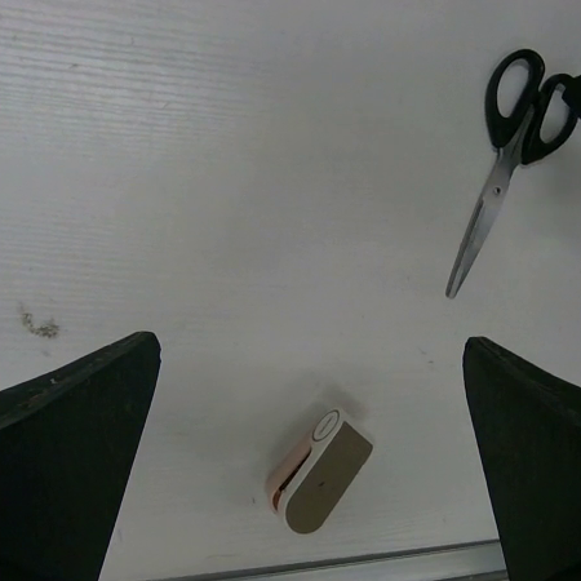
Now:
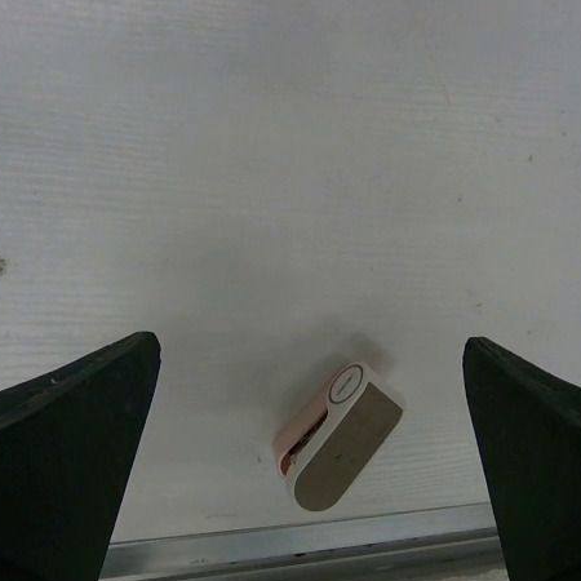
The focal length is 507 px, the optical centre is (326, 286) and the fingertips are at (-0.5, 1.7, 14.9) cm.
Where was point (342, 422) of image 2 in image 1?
[324, 454]
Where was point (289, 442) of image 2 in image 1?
[279, 479]
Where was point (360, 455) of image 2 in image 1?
[339, 483]
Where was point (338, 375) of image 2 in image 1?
[319, 420]
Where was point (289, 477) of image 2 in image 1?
[281, 504]
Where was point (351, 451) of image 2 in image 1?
[332, 479]
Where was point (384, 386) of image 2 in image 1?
[356, 426]
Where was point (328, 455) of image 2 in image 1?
[313, 482]
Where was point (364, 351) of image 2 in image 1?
[339, 401]
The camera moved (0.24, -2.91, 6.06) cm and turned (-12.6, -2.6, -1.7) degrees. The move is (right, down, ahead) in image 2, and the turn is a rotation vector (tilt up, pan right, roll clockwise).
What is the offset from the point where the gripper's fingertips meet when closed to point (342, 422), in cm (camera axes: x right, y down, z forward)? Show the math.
Same point in image 1: (324, 454)
Lens distortion: small
Without the rotation = (324, 454) rotated by (12.6, 2.6, 1.7) degrees = (344, 337)
Disparity in y = 337 − 422 = -85 px
Pixels from centre = 337 − 286 = 51 px
Depth = (focal length × move down − pixels from centre × move ahead) ÷ disparity = (507 × (-2.91) − 51 × 6.06) ÷ (-85) = (-1475.37 − 309.06) ÷ (-85) = -1784.43 ÷ (-85) = 21.0 cm
Right of the camera = (x − centre x) × depth ÷ focal length = (342 − 326) × 21.0 ÷ 507 = 0.7 cm
Down from the camera = (y − centre y) × depth ÷ focal length = (422 − 286) × 21.0 ÷ 507 = 5.6 cm
Offset = (right, down, depth) − fingertips = (0.7, 5.6, 21.0) − (-0.5, 1.7, 14.9) = (1.2, 3.9, 6.1) cm
Between the fingers? no
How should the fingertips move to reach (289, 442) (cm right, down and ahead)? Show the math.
Same point in image 1: (279, 479)
Lens distortion: small
Without the rotation = (279, 479) rotated by (12.6, 2.6, 1.7) degrees = (300, 358)
Disparity in y = 358 − 442 = -84 px
Pixels from centre = 358 − 286 = 72 px
Depth = (focal length × move down − pixels from centre × move ahead) ÷ disparity = (507 × (-2.91) − 72 × 6.06) ÷ (-84) = (-1475.37 − 436.32) ÷ (-84) = -1911.69 ÷ (-84) = 22.8 cm
Right of the camera = (x − centre x) × depth ÷ focal length = (289 − 326) × 22.8 ÷ 507 = -1.7 cm
Down from the camera = (y − centre y) × depth ÷ focal length = (442 − 286) × 22.8 ÷ 507 = 7.0 cm
Offset = (right, down, depth) − fingertips = (-1.7, 7.0, 22.8) − (-0.5, 1.7, 14.9) = (-1.2, 5.3, 7.9) cm
Between the fingers? no
